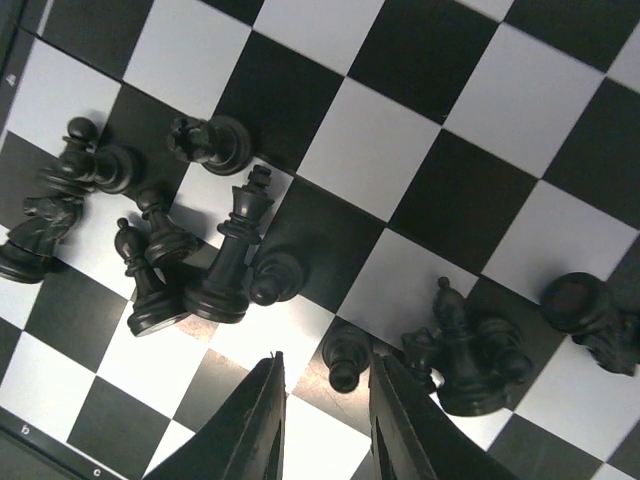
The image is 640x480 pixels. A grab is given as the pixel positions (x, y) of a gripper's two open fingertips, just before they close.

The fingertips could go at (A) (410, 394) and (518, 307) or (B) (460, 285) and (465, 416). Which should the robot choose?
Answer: A

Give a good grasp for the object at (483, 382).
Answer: [[386, 443], [546, 252]]

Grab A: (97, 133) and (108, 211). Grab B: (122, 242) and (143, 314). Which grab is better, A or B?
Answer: A

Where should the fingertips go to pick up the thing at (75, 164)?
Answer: [[86, 117], [95, 229]]

